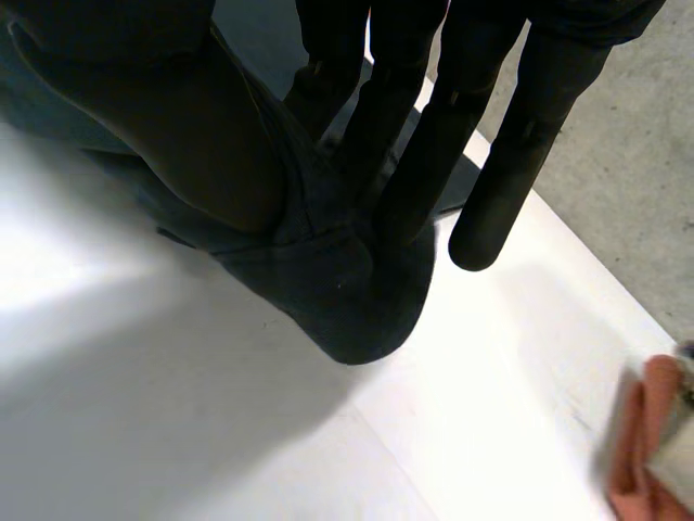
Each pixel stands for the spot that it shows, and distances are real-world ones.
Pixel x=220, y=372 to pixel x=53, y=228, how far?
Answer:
8.1 cm
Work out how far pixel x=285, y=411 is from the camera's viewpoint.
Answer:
16.3 cm
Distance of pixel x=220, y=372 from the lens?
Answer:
15.8 cm
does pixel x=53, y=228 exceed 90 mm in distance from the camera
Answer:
yes
